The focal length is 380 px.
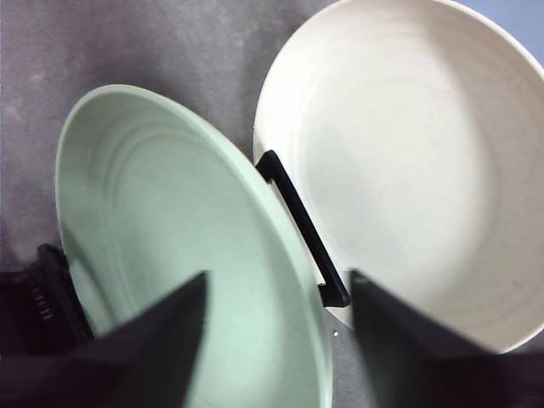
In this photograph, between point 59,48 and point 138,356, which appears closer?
point 138,356

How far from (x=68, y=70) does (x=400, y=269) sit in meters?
0.294

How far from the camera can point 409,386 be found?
0.087 meters

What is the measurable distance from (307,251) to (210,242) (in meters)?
0.083

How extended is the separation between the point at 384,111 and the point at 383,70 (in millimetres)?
23

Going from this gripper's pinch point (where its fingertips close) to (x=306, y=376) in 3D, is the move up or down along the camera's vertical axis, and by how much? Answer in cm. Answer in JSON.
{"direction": "down", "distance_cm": 3.8}

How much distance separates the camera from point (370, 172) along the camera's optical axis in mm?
247

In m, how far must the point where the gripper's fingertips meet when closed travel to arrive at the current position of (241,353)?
0.068

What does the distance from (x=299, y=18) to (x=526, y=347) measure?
33.7cm

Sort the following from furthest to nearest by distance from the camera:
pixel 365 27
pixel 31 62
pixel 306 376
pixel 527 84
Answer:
pixel 31 62, pixel 365 27, pixel 527 84, pixel 306 376

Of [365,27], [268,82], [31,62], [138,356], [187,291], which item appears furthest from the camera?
[31,62]

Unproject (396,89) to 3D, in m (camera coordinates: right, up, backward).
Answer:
(0.067, 0.065, -0.219)

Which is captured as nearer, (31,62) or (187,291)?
(187,291)

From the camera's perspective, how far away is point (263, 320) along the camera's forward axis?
0.558ft

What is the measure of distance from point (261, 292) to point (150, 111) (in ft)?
0.302

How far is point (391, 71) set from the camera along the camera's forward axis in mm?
215

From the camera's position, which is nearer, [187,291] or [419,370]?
[419,370]

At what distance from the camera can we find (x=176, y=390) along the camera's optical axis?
0.102 meters

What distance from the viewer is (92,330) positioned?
0.248 meters

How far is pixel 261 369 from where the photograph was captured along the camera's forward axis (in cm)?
17.5

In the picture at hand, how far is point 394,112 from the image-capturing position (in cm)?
22.4

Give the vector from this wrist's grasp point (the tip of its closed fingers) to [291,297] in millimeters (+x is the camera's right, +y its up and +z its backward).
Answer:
(5, -9, -14)

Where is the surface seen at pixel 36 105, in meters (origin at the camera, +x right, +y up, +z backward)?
(-0.187, 0.076, -0.299)

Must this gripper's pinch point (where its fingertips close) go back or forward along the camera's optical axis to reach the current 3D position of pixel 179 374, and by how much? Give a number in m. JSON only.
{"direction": "back", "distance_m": 0.029}

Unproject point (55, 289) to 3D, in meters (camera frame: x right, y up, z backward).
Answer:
(-0.143, -0.055, -0.249)

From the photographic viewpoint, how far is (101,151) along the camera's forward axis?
0.686 feet

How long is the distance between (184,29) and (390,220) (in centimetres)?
24.3
